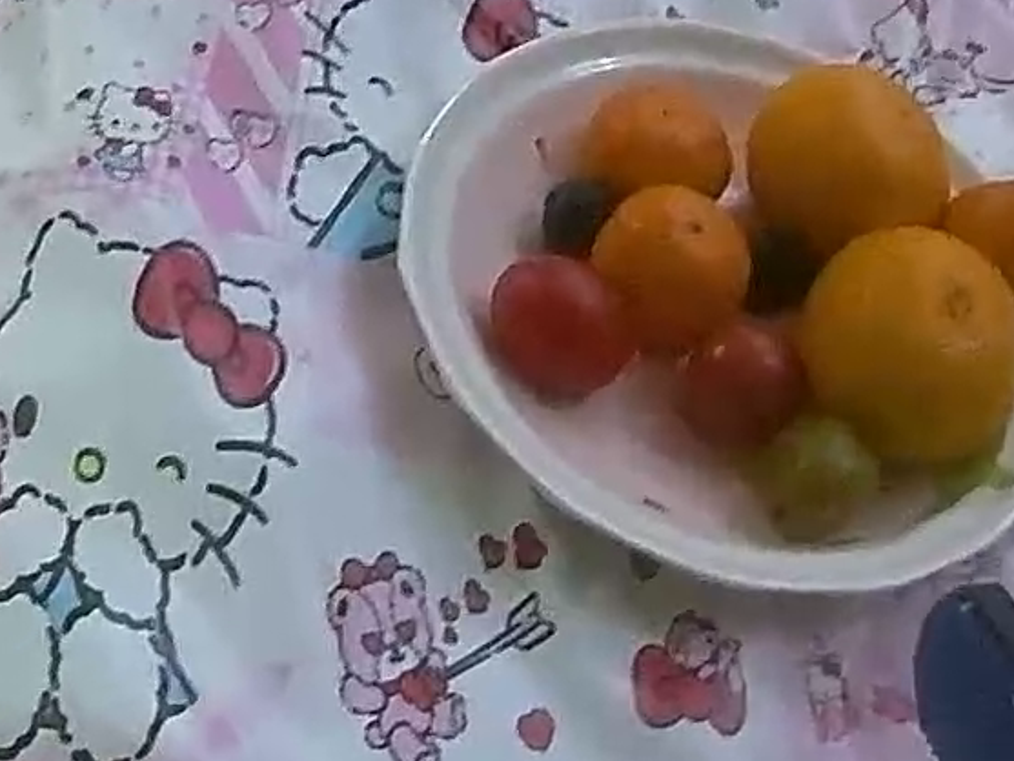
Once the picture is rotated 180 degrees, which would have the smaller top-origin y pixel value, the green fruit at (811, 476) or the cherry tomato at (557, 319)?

the green fruit

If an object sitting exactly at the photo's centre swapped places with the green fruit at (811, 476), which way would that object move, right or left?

right

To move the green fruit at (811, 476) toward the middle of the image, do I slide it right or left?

left

